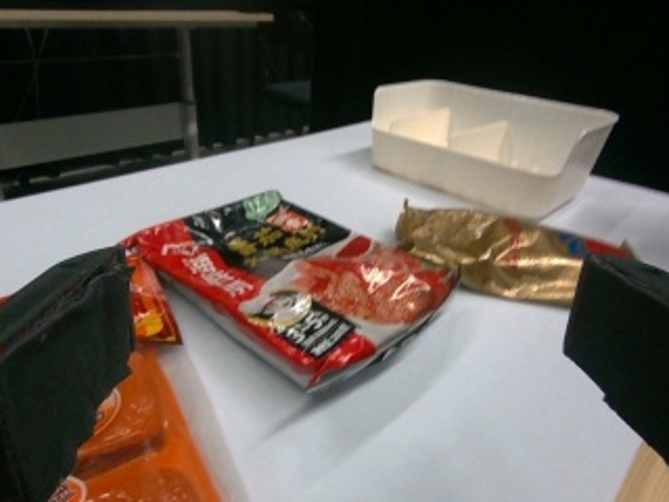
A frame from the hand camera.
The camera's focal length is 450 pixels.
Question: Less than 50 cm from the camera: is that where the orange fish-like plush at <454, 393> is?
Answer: I can't see the orange fish-like plush here.

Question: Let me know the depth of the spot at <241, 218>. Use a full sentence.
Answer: In camera coordinates, the spot at <241, 218> has a depth of 36.7 cm.

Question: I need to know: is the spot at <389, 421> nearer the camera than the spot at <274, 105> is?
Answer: yes

